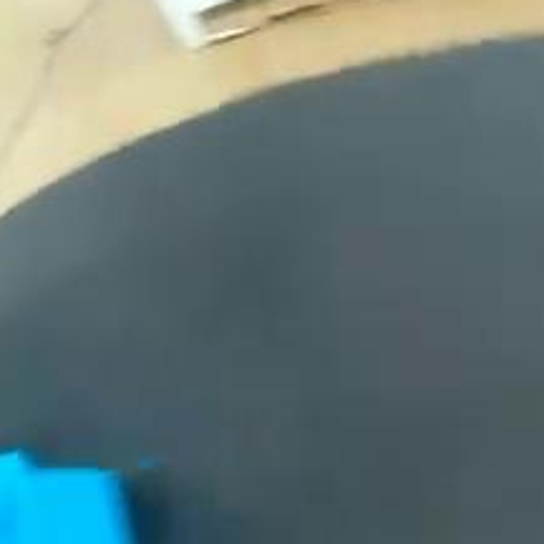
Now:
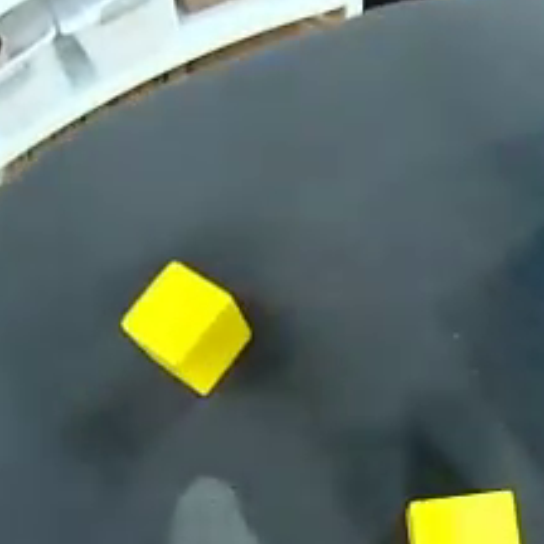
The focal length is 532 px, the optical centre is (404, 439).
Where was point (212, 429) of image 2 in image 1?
out of view
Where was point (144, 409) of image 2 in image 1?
out of view
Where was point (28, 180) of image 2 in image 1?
[497, 67]
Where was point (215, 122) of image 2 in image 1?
out of view
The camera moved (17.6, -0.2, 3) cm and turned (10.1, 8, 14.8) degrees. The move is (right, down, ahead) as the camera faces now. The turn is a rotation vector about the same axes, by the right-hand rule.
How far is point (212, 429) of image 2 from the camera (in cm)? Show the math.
Same point in image 1: out of view, so can't triangulate
Estimated depth: about 18.3 cm
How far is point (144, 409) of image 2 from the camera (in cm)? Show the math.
Same point in image 1: out of view, so can't triangulate
Estimated depth: about 18.3 cm
